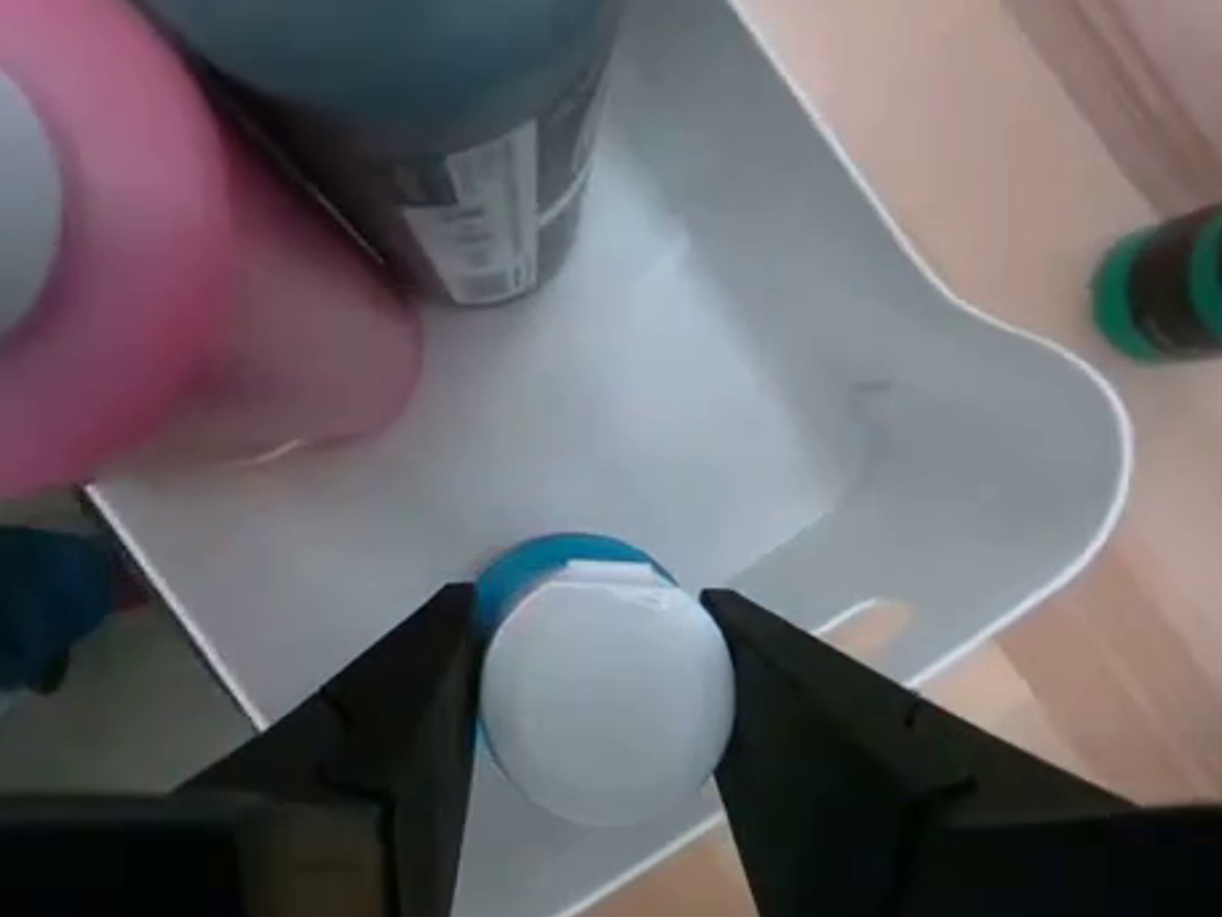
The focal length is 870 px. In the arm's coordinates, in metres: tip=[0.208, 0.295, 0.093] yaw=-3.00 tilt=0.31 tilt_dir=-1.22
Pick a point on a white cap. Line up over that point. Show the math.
White cap: pixel (605, 699)
Going straight down, the gripper lands at: (594, 623)
Offset right in the picture ≈ 0.001 m
Offset up in the picture ≈ -0.003 m
Picture right, in the arm's axes = (cos(yaw), sin(yaw)) = (cos(-3.00), sin(-3.00)) = (-0.990, -0.141)
Picture up, in the arm's axes = (-sin(yaw), cos(yaw)) = (0.141, -0.990)
Move = offset right × picture right + offset up × picture up = 0.001 × (-0.990, -0.141) + (-0.003) × (0.141, -0.990) = (-0.001, 0.003) m
Goal = tip + move = (0.208, 0.295) + (-0.001, 0.003) = (0.207, 0.298) m
Distance to move = √((-0.001)² + 0.003²) = 0.003 m
Already lined up (within 0.02 m)? 0.003 < 0.02, so yes
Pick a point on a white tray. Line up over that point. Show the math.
White tray: pixel (750, 405)
Going straight down, the gripper lands at: (594, 623)
Offset right in the picture ≈ 0.041 m
Offset up in the picture ≈ 0.030 m
Picture right, in the arm's axes = (cos(yaw), sin(yaw)) = (cos(-3.00), sin(-3.00)) = (-0.990, -0.141)
Picture up, in the arm's axes = (-sin(yaw), cos(yaw)) = (0.141, -0.990)
Move = offset right × picture right + offset up × picture up = 0.041 × (-0.990, -0.141) + 0.030 × (0.141, -0.990) = (-0.036, -0.035) m
Goal = tip + move = (0.208, 0.295) + (-0.036, -0.035) = (0.172, 0.260) m
Distance to move = √((-0.036)² + (-0.035)²) = 0.050 m
Already lined up (within 0.02 m)? 0.050 ≥ 0.02, so no
